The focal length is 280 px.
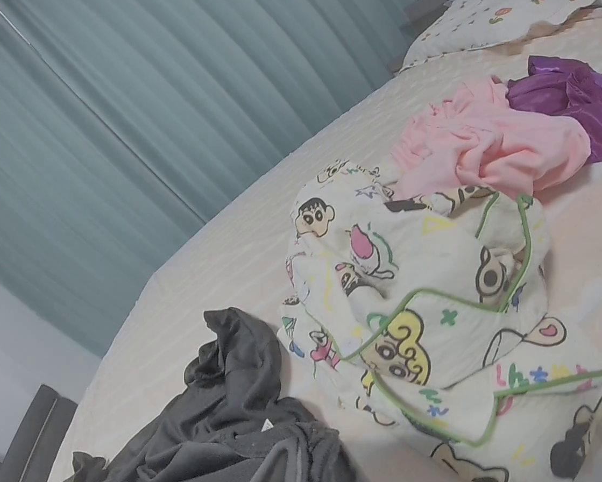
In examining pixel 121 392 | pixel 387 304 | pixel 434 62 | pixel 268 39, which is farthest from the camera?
pixel 268 39

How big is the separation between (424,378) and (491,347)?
36 mm

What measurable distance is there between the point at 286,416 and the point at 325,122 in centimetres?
154.3

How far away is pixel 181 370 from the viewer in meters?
0.377

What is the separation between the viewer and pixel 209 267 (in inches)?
26.97

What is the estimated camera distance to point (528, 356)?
0.102m

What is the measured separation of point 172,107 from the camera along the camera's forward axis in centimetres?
137.0

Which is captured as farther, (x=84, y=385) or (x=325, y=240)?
(x=84, y=385)

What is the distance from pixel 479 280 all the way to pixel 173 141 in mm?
1641

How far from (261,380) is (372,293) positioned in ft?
0.409

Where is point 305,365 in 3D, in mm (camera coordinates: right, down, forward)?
(4, 104, 219)

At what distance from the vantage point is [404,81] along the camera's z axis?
89.5 cm

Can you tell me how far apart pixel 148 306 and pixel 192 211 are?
2.770 feet

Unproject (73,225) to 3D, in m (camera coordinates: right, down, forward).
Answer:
(-1.476, -0.162, 1.531)

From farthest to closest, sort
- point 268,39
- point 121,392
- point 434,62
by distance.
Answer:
point 268,39 > point 434,62 > point 121,392

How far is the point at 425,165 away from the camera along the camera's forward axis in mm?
206

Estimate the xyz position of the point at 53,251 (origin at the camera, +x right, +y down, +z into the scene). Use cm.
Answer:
(-173.3, -0.7, 157.3)

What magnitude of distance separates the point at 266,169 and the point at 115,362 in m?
1.215

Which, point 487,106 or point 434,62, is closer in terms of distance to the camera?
point 487,106

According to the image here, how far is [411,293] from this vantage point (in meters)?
0.117

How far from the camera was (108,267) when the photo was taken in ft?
5.536

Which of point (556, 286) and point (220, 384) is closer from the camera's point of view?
point (556, 286)

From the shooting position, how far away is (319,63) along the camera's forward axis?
4.512 ft
